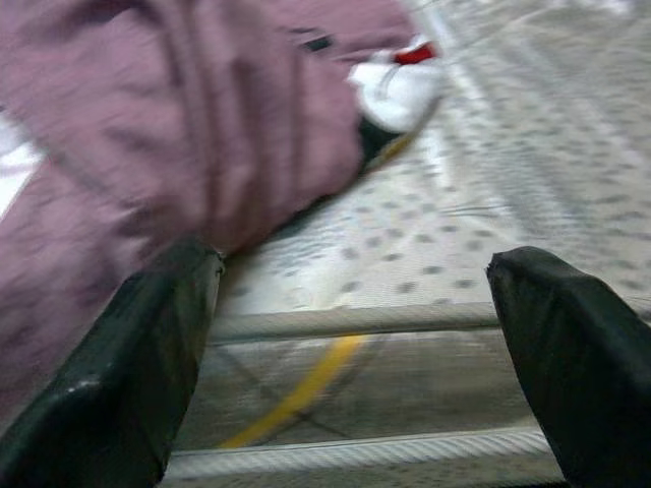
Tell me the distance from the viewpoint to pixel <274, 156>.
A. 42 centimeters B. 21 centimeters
B
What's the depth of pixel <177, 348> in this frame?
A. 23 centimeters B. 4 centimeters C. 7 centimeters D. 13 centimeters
C
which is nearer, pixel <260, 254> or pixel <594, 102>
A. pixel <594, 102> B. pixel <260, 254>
B
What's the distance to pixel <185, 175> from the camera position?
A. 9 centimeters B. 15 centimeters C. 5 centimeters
B
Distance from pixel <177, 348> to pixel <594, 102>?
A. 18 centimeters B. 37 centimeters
B
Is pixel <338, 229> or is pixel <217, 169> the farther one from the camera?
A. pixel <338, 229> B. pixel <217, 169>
A
